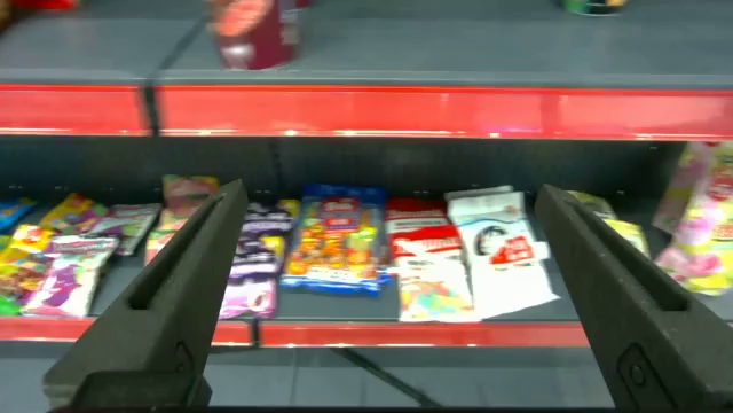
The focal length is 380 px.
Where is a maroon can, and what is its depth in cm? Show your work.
Pixel: (255, 47)
Opposite edges: (217, 34), (285, 34)
Apparent span = 285 − 217 = 68 px
True span ≈ 5.4 cm
Depth = focal length × true span / apparent span = 380 × 5.4 / 68 = 30.2 cm
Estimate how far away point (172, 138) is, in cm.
72.6
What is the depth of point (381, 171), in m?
0.755
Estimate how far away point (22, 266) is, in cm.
68.4
